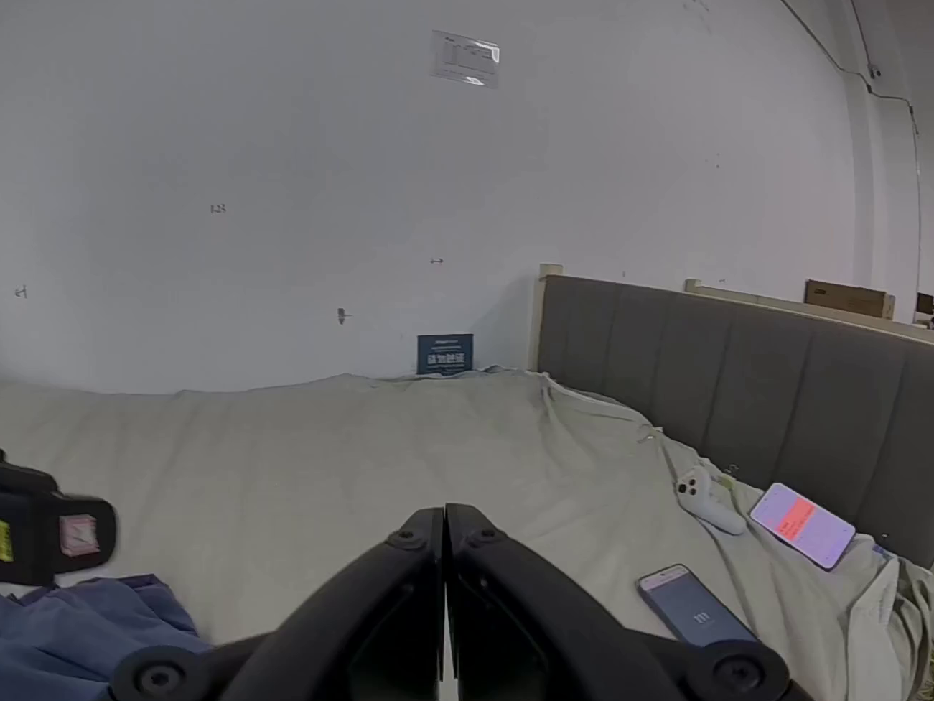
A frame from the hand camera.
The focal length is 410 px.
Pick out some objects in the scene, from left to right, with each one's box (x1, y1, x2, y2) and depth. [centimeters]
- dark blue box: [416, 334, 474, 375]; 121.5 cm
- dark smartphone: [637, 565, 757, 646]; 32.6 cm
- white game controller: [678, 466, 745, 535]; 49.5 cm

